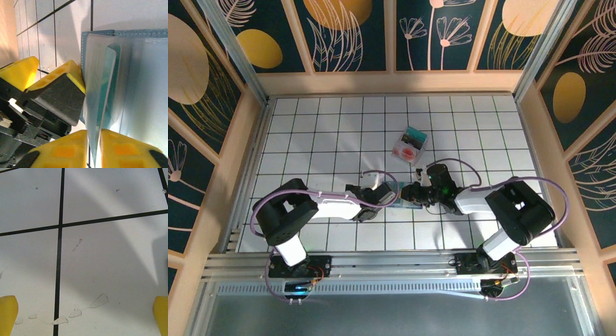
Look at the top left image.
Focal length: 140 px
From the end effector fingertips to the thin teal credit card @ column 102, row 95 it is 2.9 centimeters.
